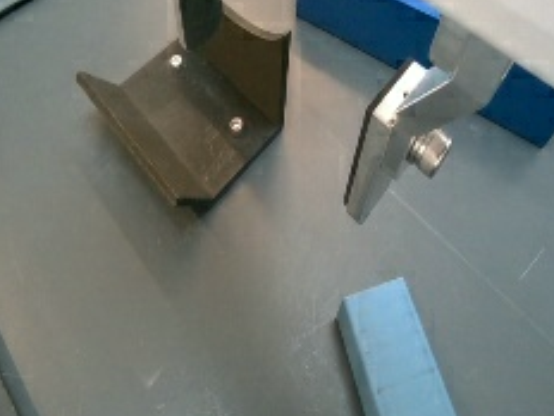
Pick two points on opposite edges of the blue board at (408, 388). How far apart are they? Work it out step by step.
Real size: about 4.2 cm
Edges: (365, 405), (441, 376)
Size in the image = sqrt((441 - 365)^2 + (405 - 376)^2) = 81 px
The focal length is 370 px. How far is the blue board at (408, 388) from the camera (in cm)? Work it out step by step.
Depth = focal length * real size / size in the image = 370 * 4.2 / 81 = 19.2 cm
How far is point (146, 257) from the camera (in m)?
0.26
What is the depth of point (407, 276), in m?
0.25
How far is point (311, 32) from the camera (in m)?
0.36
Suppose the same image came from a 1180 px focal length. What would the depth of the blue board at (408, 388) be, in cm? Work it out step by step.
Depth = focal length * real size / size in the image = 1180 * 4.2 / 81 = 61.2 cm
